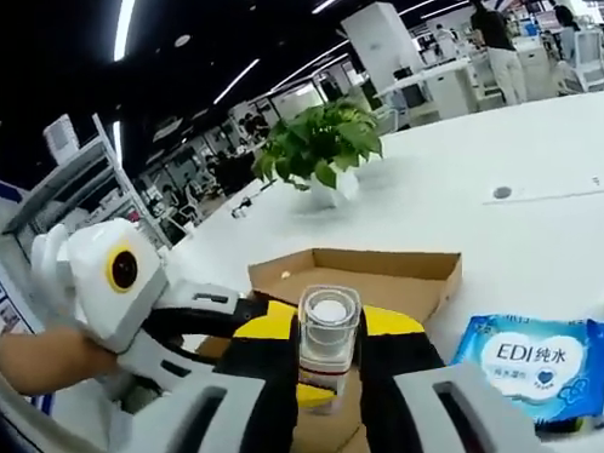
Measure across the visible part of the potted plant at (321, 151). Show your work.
Physical size: about 28.6 cm
Endpoints: (303, 189), (347, 101)
Apparent size = sqrt((347 - 303)^2 + (189 - 101)^2) = 98 px
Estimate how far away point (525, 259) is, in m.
0.278
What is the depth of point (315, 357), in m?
0.111
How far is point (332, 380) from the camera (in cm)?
11.2
